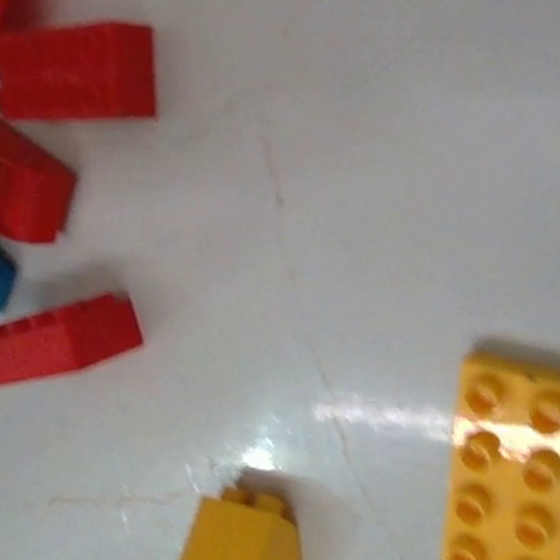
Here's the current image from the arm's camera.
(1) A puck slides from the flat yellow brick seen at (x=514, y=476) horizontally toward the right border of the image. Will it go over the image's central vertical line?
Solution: no
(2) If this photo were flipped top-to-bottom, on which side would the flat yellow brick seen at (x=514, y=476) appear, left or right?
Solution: right
